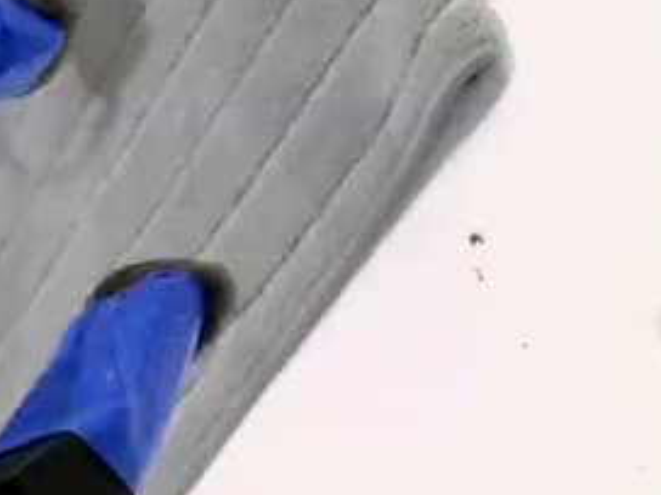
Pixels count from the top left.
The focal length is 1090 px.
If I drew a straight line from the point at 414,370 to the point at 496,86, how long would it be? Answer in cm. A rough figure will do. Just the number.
7
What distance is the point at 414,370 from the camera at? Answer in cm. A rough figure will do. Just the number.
27
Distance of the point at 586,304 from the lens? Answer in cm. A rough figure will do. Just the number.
24
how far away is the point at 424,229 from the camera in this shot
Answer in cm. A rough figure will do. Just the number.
26
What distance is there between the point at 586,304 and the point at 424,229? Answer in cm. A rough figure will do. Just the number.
4
